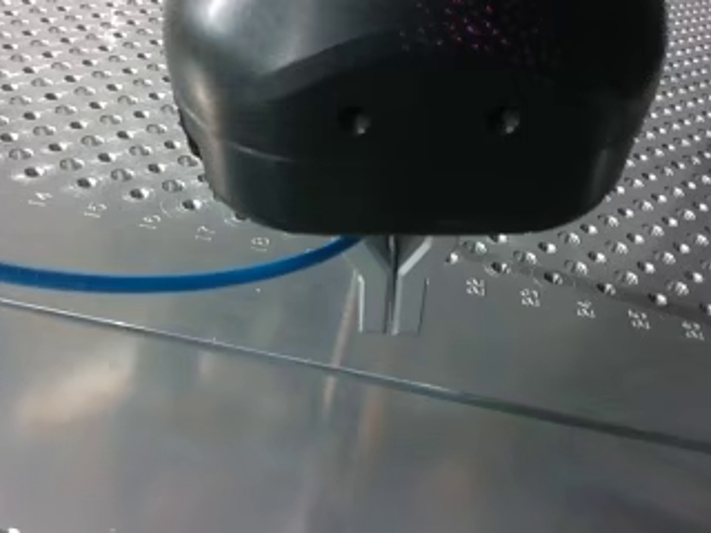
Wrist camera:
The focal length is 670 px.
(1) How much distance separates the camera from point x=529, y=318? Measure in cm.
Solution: 23.6 cm
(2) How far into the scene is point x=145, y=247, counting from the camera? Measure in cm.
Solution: 23.0 cm
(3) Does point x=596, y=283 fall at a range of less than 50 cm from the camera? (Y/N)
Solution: Y
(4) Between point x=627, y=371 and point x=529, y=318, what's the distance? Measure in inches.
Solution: 1.4 in
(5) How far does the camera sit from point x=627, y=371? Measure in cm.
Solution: 22.3 cm
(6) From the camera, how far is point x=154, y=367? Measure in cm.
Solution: 18.9 cm
